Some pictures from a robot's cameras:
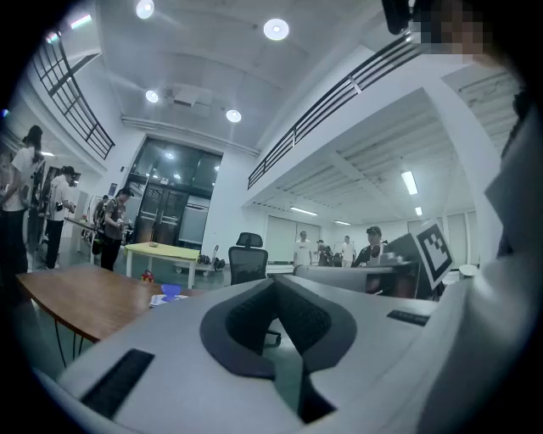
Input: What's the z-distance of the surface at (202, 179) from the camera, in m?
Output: 4.29 m
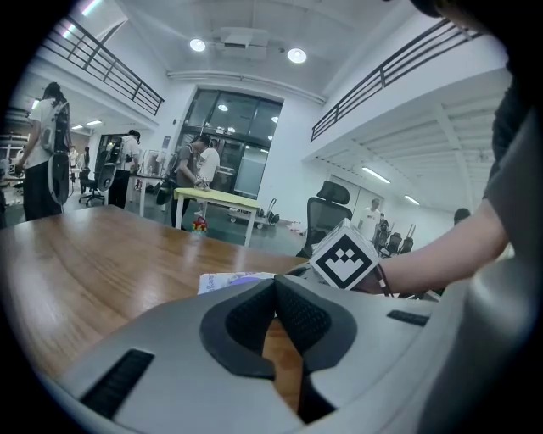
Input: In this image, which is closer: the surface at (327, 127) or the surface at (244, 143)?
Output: The surface at (327, 127)
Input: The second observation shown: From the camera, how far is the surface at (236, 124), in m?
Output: 3.68 m
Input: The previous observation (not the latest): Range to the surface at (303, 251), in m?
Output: 3.15 m
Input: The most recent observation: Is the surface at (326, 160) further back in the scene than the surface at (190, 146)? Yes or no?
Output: Yes
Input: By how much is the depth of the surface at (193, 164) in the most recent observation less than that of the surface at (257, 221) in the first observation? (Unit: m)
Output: 3.32 m
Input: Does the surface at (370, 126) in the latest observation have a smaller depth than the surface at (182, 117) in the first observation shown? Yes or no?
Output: Yes
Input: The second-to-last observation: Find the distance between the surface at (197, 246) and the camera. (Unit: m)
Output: 3.91 m
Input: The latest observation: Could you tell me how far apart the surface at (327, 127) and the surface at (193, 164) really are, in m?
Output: 3.10 m
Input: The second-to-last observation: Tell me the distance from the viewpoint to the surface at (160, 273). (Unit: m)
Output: 2.12 m
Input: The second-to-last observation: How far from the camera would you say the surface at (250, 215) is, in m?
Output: 4.76 m
